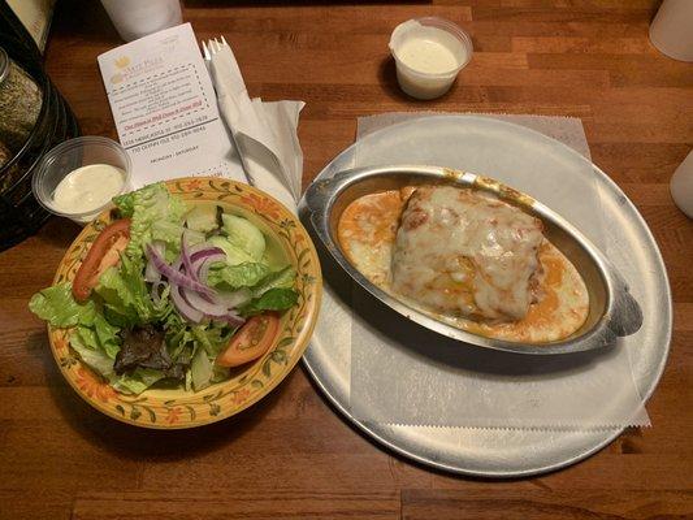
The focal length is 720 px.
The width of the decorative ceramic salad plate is 20.6 cm.
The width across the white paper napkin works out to 7.3 cm.
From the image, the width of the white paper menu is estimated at 10.2 cm.
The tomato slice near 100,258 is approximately 2.4 cm in width.
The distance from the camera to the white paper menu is 69.9 cm.
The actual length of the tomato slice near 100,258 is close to 7.2 cm.
